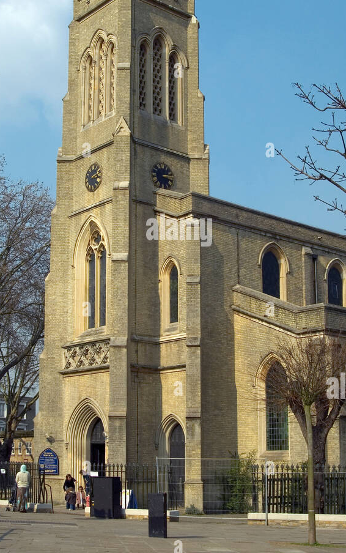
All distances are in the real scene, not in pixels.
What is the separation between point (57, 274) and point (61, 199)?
3402 mm

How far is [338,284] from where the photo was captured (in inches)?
1495

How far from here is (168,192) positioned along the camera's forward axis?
3247 centimetres

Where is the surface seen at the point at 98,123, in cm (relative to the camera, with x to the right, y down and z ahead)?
(-320, -661, 3514)

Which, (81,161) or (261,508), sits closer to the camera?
(261,508)

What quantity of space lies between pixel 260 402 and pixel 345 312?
4.55 metres

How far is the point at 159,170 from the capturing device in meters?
34.1

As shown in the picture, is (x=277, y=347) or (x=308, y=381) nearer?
(x=308, y=381)

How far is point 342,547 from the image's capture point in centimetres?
1587

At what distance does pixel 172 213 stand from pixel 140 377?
645 cm

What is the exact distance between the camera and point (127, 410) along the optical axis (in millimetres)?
29971

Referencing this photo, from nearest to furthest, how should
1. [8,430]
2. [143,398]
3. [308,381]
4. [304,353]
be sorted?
[308,381] < [304,353] < [143,398] < [8,430]

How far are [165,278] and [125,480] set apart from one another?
817 cm

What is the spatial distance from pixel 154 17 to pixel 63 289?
41.6 feet

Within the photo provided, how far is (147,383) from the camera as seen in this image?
3120 cm

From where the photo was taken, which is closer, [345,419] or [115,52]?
[345,419]

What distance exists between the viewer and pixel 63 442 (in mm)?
33219

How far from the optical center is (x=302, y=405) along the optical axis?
78.2ft

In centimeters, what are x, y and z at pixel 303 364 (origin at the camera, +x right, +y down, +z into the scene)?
(366, 246, 2297)

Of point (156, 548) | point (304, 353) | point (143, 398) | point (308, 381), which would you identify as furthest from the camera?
point (143, 398)

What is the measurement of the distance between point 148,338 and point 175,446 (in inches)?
164

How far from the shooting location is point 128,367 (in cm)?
3039

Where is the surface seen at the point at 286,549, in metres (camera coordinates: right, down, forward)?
(2.09, 5.02, 15.14)
